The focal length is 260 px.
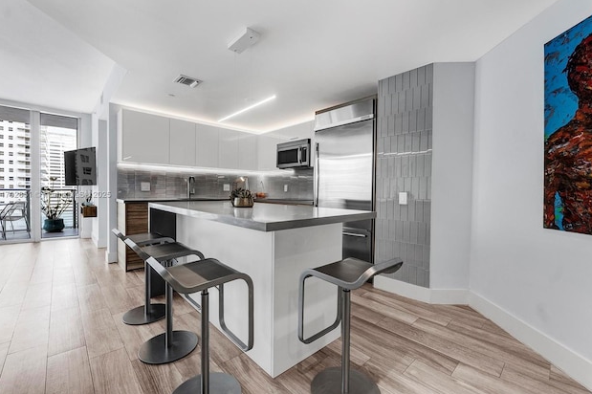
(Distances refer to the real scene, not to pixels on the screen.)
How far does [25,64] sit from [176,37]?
3025mm

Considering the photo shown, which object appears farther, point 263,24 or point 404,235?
point 404,235

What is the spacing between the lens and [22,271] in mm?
3493

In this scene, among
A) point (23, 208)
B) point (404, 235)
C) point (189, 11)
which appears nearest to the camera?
point (189, 11)

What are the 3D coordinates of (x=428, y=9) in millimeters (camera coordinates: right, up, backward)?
(923, 1308, -1821)

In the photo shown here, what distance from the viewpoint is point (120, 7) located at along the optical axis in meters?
1.82

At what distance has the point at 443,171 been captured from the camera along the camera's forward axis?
263cm

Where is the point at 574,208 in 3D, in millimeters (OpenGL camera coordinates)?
(1732, -73, -1647)

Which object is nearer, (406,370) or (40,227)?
(406,370)

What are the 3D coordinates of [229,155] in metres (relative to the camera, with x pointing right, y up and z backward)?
(-1.28, 0.80, -5.01)

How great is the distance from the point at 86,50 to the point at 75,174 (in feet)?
10.0

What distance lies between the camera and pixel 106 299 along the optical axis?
8.72ft

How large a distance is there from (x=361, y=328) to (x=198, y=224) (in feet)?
5.47

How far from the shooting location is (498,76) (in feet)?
7.49

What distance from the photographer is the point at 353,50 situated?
235cm

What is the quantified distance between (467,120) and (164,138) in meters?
4.11

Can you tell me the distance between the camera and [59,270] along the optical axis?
11.7ft

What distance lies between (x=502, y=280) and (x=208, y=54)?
3.30 meters

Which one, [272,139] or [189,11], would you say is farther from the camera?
[272,139]

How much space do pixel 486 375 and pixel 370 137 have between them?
2.38 metres

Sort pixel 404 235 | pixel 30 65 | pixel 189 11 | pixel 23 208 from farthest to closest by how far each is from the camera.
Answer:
pixel 23 208 → pixel 30 65 → pixel 404 235 → pixel 189 11

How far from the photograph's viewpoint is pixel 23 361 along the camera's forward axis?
1684mm

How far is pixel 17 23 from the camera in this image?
2625 mm
